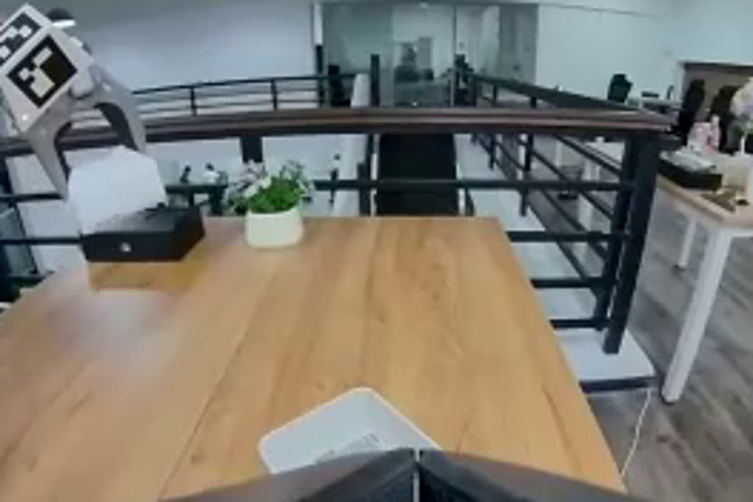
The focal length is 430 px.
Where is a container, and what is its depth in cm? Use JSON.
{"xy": [349, 429], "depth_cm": 41.7}
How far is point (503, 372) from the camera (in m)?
0.543
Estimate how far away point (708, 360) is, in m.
1.637
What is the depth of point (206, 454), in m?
0.407
